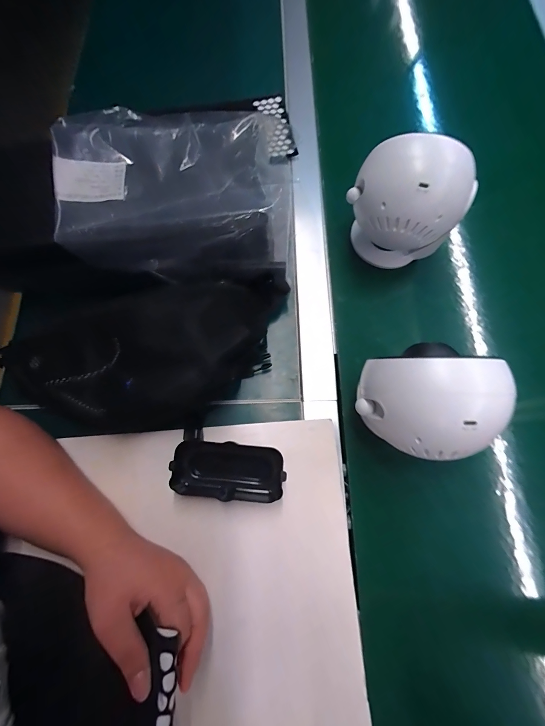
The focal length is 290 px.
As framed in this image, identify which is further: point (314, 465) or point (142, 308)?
point (314, 465)

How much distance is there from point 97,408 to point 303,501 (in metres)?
0.240

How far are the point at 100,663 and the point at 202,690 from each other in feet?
0.334

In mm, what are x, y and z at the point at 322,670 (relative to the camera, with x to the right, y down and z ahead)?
(46, 287, 269)

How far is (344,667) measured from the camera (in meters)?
0.266

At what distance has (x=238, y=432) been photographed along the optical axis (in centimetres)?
32.2

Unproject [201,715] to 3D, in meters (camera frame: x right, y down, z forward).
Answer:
(-0.063, 0.314, 0.257)

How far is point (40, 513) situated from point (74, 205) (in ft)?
0.935

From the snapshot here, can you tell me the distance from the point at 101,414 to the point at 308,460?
0.229m

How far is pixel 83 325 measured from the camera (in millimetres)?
279

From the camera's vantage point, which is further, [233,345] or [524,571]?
[524,571]

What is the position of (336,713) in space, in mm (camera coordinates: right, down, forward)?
(58, 316, 261)

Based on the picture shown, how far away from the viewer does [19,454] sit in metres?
0.266

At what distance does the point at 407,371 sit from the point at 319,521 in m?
0.183

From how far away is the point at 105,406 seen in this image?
0.308 meters

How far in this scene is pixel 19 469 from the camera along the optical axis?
26.0cm

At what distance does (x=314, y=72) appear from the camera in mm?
475

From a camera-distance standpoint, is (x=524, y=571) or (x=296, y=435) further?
(x=524, y=571)

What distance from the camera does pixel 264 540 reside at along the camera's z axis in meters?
0.297

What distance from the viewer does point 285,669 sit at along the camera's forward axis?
0.272 meters

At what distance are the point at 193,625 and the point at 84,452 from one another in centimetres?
20.2
